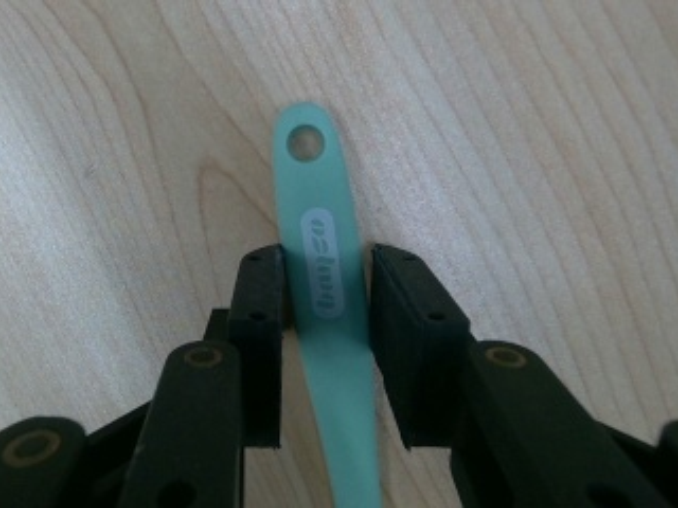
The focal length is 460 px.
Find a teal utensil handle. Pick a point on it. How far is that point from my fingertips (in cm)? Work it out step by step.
Where the fingertips would meet: at (325, 280), depth ≈ 11.2 cm
Teal utensil handle: at (308, 180), depth ≈ 10.4 cm
Forward = object depth − fingertip depth = 10.4 − 11.2 = -0.8 cm
Right of the fingertips ≈ -0.5 cm
Down from the fingertips ≈ -2.3 cm
Total distance = √(forward² + right² + down²) = √((-0.8)² + (-0.5)² + (-2.3)²) = 2.5 cm
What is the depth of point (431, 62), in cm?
10.2
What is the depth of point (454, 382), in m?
0.072
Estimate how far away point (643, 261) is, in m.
0.109
